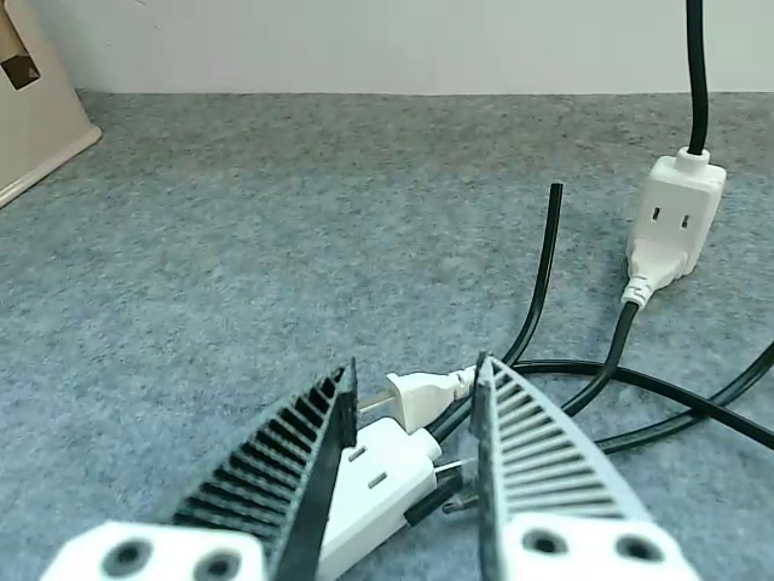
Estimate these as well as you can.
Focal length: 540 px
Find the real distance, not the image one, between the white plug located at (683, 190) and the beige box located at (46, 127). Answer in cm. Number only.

40.4

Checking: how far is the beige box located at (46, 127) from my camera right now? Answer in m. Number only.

0.387

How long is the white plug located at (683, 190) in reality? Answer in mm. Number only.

62

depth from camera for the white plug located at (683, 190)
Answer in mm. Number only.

229

